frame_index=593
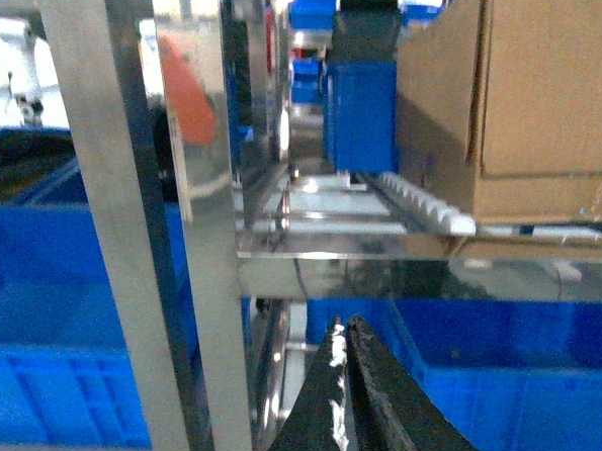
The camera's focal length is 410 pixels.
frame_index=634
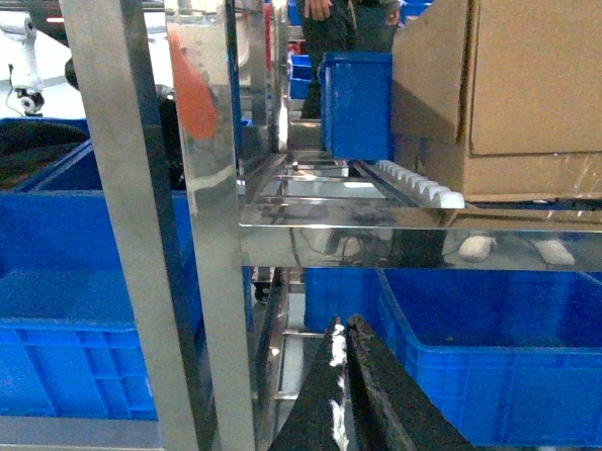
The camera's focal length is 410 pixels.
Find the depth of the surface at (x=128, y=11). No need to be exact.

about 10 in

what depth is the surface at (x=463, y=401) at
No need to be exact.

about 22 in

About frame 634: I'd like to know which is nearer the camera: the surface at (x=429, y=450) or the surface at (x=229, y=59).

the surface at (x=429, y=450)

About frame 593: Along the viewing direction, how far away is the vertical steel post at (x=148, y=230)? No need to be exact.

about 11 in

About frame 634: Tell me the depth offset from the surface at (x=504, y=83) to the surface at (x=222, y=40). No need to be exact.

about -3 in

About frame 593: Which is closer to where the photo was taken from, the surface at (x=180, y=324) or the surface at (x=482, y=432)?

the surface at (x=180, y=324)

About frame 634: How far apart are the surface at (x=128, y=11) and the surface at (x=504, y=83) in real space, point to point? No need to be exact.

about 12 in

